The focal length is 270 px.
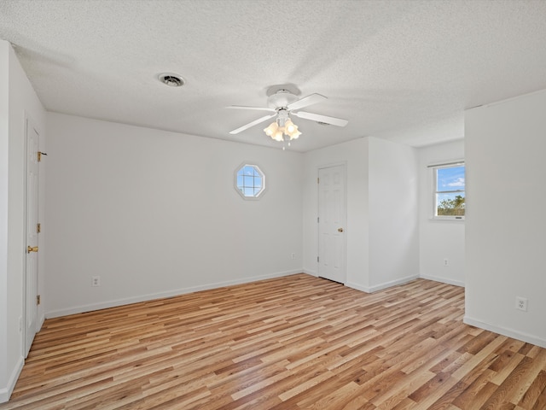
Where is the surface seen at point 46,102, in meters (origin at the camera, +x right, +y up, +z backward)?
(-2.43, 1.10, -2.90)

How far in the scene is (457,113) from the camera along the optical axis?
315 centimetres

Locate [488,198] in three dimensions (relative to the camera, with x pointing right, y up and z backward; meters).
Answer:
(2.31, 0.07, -2.89)

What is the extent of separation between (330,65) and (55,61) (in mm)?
2140

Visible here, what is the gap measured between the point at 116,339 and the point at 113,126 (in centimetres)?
259

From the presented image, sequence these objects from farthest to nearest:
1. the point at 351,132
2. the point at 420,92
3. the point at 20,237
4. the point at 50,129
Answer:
the point at 351,132 > the point at 50,129 > the point at 420,92 > the point at 20,237

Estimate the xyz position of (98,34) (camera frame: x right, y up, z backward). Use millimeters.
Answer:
(-1134, 1106, -1753)

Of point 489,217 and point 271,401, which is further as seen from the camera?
point 489,217

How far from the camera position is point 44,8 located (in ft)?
5.02

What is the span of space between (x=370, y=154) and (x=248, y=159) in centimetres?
203

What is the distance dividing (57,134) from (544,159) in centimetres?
522

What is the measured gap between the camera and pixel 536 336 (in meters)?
2.57

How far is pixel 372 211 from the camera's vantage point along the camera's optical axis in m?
4.24

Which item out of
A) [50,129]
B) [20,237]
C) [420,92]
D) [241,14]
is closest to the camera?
[241,14]

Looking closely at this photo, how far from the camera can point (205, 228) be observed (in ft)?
14.1

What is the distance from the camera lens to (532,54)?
1944mm

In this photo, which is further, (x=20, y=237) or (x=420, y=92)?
(x=420, y=92)

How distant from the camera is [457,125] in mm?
3639

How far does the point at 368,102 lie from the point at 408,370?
8.24ft

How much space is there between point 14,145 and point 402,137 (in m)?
4.59

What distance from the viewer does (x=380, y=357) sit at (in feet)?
7.77

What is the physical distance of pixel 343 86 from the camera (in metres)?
2.47
